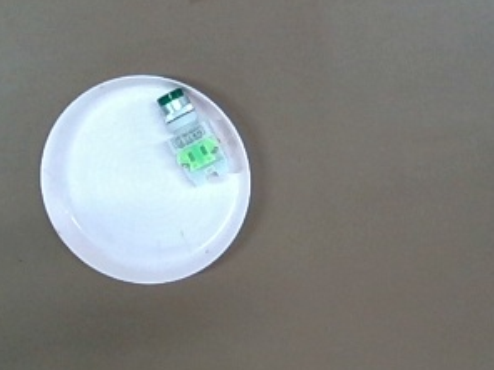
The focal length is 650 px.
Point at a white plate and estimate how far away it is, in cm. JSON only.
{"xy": [126, 209], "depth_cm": 58.4}
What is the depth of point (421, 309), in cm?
58.8
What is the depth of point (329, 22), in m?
0.553
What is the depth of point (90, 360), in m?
0.610
